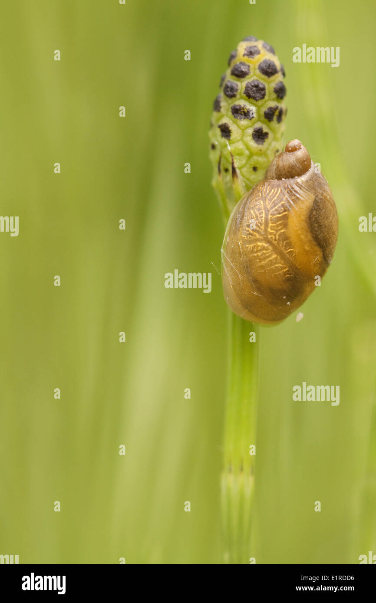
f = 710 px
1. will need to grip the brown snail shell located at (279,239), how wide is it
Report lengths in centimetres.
0.8 cm
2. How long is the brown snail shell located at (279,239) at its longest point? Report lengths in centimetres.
1.2 cm
